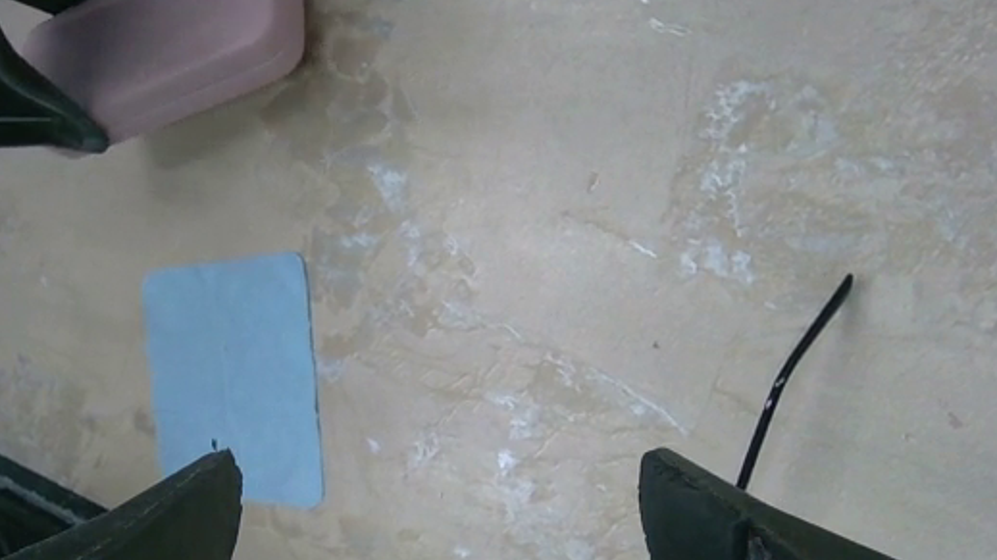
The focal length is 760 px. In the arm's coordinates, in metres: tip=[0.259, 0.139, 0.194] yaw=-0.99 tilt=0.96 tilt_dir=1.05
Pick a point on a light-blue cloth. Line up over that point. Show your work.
Light-blue cloth: pixel (231, 355)
Going straight down, the gripper lands at: (702, 394)
Gap right in the image ~ -0.263 m
Gap up in the image ~ 0.013 m
Image right, in the arm's axes = (cos(yaw), sin(yaw)) = (cos(-0.99), sin(-0.99)) = (0.549, -0.836)
Image up, in the arm's axes = (-sin(yaw), cos(yaw)) = (0.836, 0.549)
Move = gap right * image right + gap up * image up = -0.263 * (0.549, -0.836) + 0.013 * (0.836, 0.549) = (-0.134, 0.227) m
Goal = tip + move = (0.259, 0.139) + (-0.134, 0.227) = (0.125, 0.366) m
Length of the move = sqrt((-0.134)**2 + 0.227**2) = 0.264 m
Lined up before the move (within 0.02 m)? 0.264 >= 0.02, so no
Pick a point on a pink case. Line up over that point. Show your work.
Pink case: pixel (204, 27)
Going straight down, the gripper lands at: (702, 394)
Gap right in the image ~ -0.213 m
Gap up in the image ~ 0.168 m
Image right, in the arm's axes = (cos(yaw), sin(yaw)) = (cos(-0.99), sin(-0.99)) = (0.549, -0.836)
Image up, in the arm's axes = (-sin(yaw), cos(yaw)) = (0.836, 0.549)
Move = gap right * image right + gap up * image up = -0.213 * (0.549, -0.836) + 0.168 * (0.836, 0.549) = (0.024, 0.270) m
Goal = tip + move = (0.259, 0.139) + (0.024, 0.270) = (0.283, 0.409) m
Length of the move = sqrt(0.024**2 + 0.270**2) = 0.271 m
Lined up before the move (within 0.02 m)? 0.271 >= 0.02, so no
